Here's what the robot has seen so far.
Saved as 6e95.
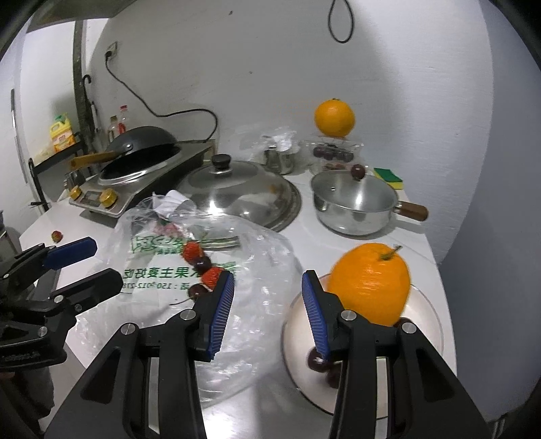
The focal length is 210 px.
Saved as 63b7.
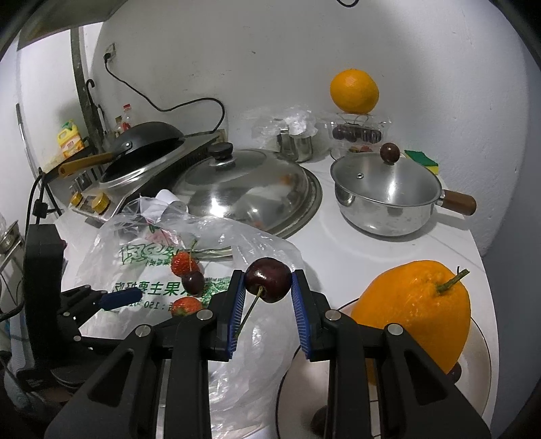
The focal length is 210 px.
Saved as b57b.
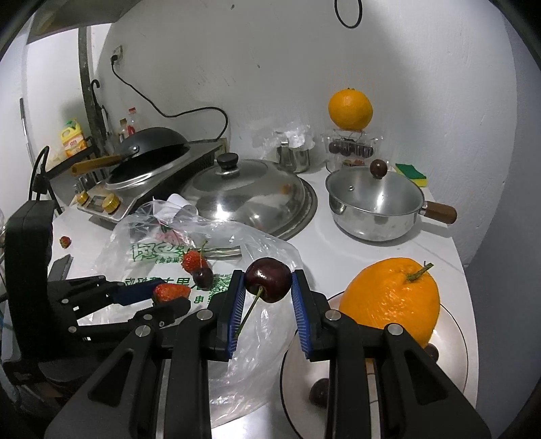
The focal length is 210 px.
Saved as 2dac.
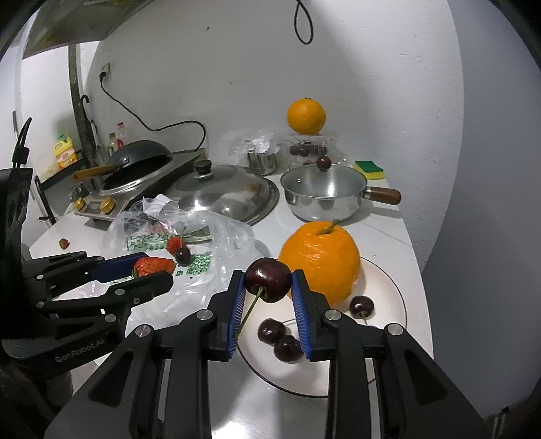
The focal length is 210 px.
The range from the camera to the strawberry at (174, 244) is 0.330 metres.
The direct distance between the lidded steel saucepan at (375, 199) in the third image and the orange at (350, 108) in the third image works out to 0.180 metres.
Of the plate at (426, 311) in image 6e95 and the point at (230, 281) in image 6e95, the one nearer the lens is the point at (230, 281) in image 6e95.
